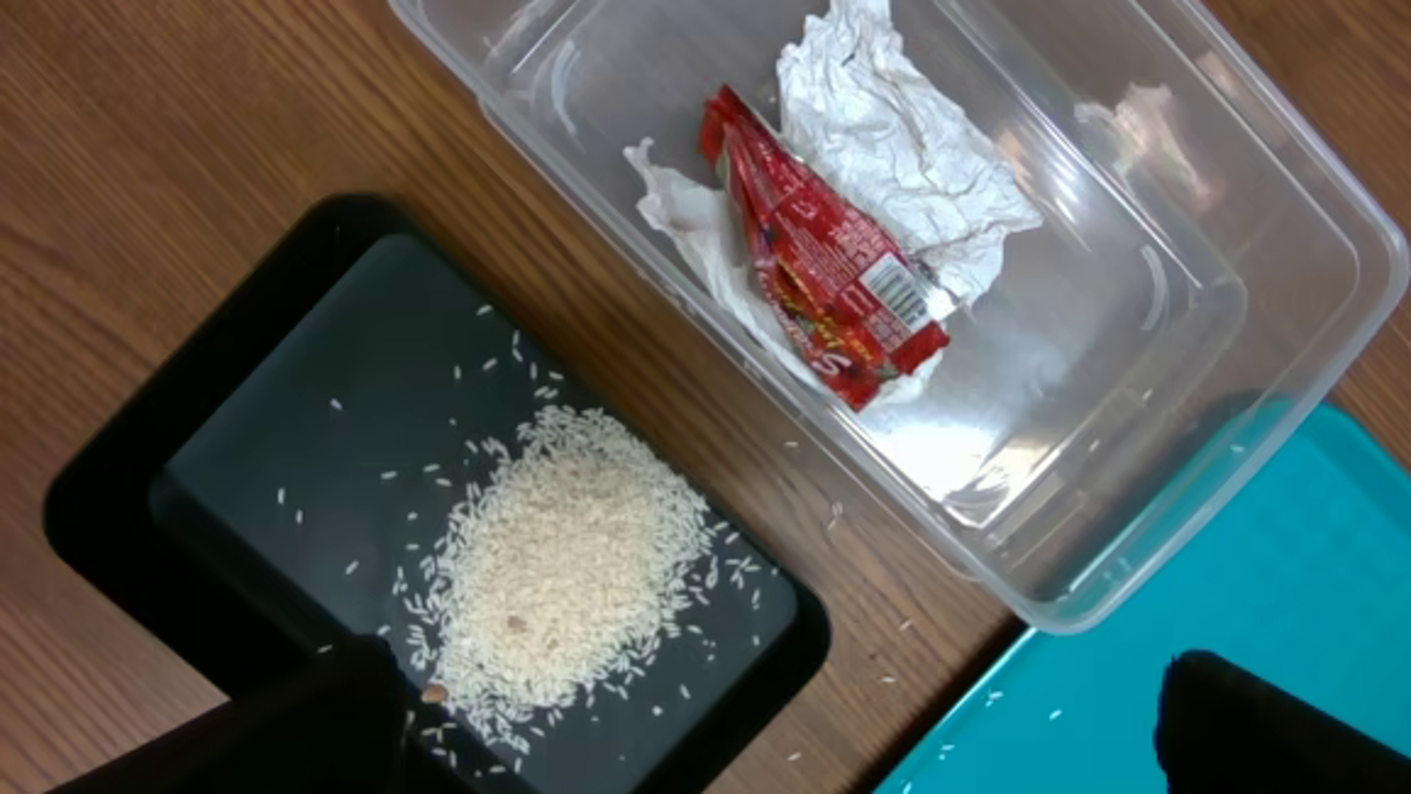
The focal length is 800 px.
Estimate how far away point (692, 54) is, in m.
0.34
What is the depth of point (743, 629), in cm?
35.9
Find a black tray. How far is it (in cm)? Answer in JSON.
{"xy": [350, 326], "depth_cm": 33.9}
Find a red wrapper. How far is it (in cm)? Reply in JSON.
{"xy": [843, 287], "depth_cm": 31.5}
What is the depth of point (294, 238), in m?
0.33
